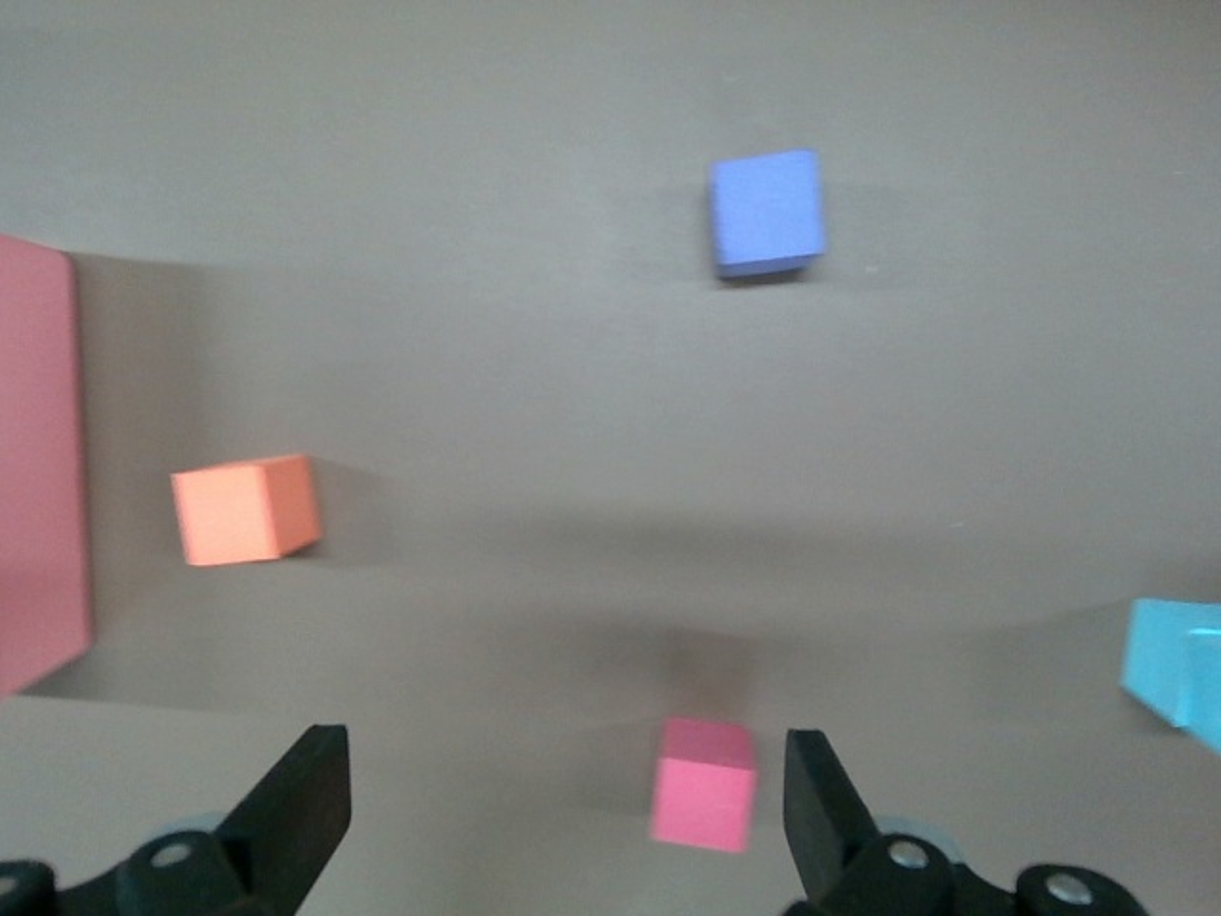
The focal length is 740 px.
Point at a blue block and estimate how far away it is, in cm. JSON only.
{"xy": [765, 195], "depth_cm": 42.4}
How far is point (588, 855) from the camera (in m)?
0.553
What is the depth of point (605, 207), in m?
0.489
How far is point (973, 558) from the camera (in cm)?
49.6
